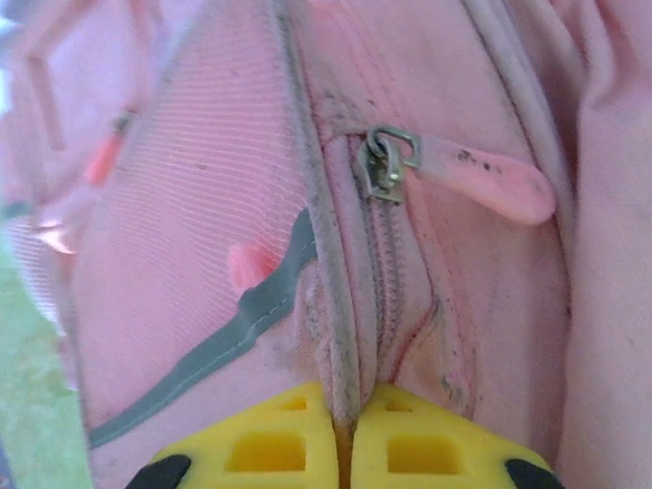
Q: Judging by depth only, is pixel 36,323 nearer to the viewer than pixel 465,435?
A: no
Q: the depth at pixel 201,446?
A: 2.7 inches
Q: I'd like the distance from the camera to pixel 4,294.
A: 17.0 inches
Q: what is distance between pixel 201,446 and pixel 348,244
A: 1.5 inches
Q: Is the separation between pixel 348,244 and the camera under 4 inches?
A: yes
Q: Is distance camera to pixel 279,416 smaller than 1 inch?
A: no
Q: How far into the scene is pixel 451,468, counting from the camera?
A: 2.7 inches
